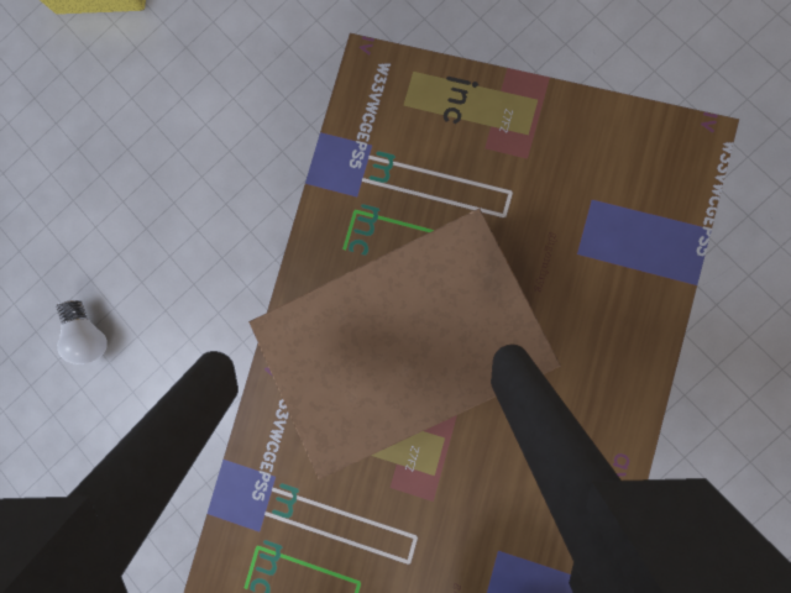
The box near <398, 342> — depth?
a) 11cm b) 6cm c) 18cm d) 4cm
c) 18cm
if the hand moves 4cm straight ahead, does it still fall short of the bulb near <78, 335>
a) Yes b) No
a) Yes
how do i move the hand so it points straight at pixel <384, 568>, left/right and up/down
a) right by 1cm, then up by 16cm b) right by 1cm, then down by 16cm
b) right by 1cm, then down by 16cm
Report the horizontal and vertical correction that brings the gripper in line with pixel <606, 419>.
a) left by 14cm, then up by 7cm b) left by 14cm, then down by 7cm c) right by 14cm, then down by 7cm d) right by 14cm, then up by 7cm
c) right by 14cm, then down by 7cm
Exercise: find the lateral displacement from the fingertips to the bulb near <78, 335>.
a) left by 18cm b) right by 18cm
a) left by 18cm
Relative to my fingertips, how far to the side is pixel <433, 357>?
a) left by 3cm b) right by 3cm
b) right by 3cm
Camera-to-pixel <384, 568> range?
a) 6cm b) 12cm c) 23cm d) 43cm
c) 23cm
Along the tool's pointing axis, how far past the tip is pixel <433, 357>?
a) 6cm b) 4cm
b) 4cm
